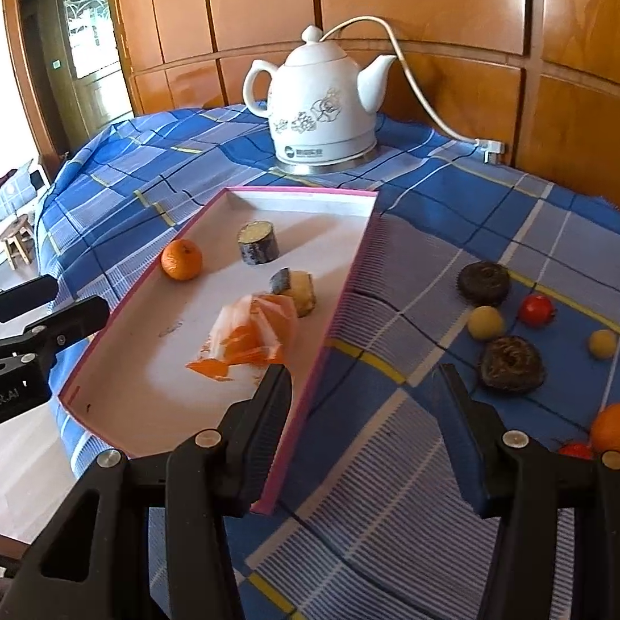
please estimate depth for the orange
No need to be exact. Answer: about 6 in
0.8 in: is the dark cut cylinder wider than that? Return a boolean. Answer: true
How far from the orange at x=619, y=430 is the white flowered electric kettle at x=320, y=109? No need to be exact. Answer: about 17 in
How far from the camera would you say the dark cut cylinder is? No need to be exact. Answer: about 12 in
